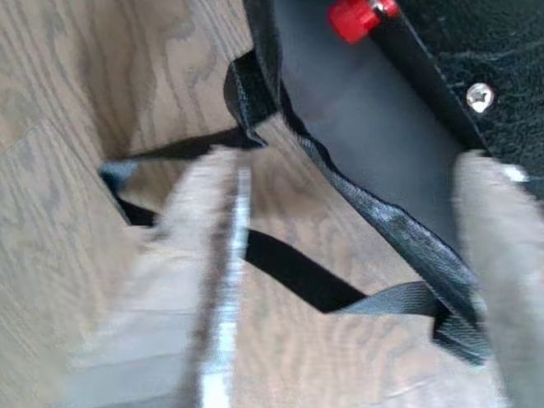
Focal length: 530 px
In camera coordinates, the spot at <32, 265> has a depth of 41.4 centimeters.
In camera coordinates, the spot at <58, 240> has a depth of 40.0 centimeters.
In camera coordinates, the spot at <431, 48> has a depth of 15.6 centimeters.
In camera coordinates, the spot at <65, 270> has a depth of 40.8 centimeters.
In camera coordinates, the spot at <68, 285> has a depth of 41.2 centimeters.
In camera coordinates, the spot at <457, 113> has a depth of 16.2 centimeters.
